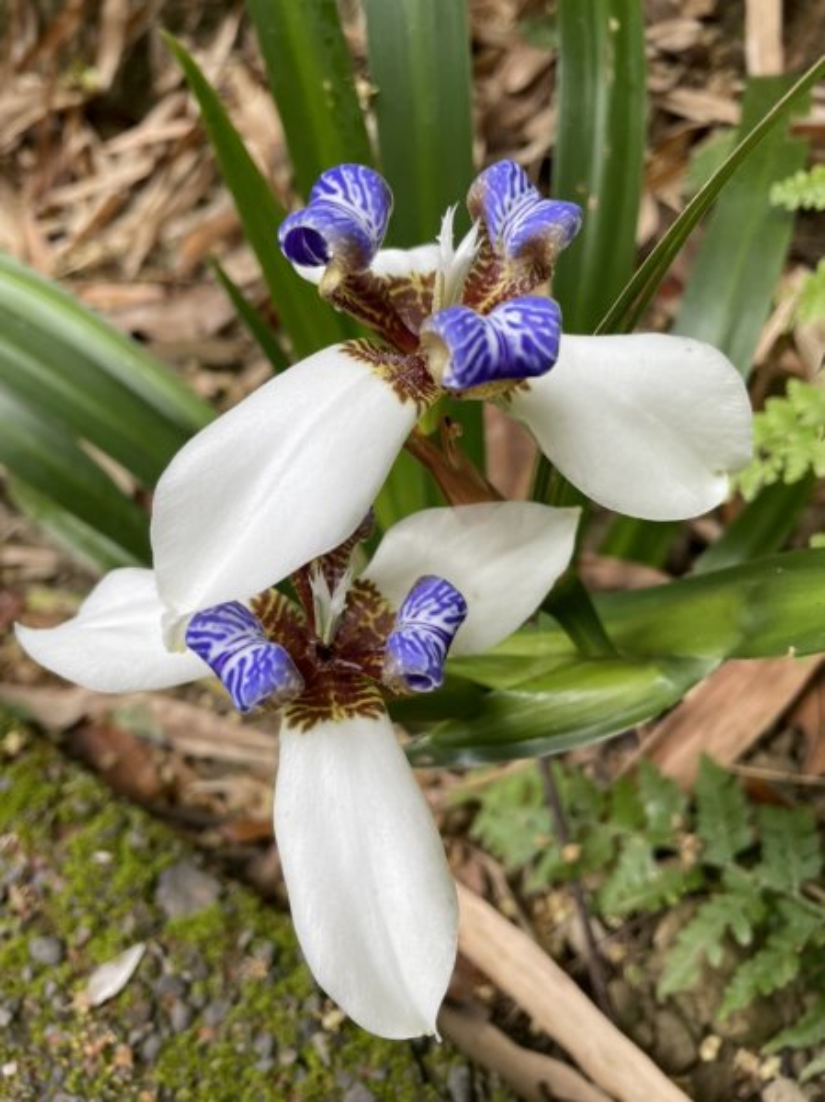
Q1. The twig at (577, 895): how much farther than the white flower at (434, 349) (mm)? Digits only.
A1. 85

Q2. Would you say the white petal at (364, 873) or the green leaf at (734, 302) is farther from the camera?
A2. green leaf

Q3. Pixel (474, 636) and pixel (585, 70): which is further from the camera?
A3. pixel (585, 70)

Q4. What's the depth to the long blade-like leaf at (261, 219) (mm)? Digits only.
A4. 320

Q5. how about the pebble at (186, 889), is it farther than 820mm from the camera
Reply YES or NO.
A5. NO

